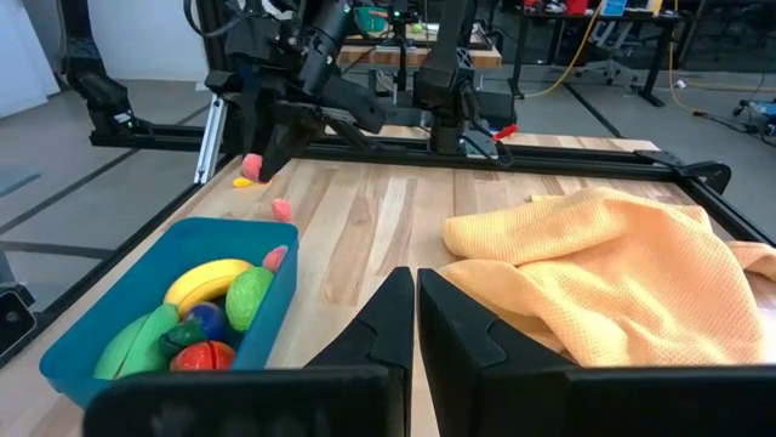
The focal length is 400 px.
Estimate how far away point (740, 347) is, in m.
0.32
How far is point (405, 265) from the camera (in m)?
0.44
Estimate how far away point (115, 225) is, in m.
2.02
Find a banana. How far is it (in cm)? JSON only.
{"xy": [203, 284], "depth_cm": 35.6}
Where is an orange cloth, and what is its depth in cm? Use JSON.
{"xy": [602, 267], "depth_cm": 40.3}
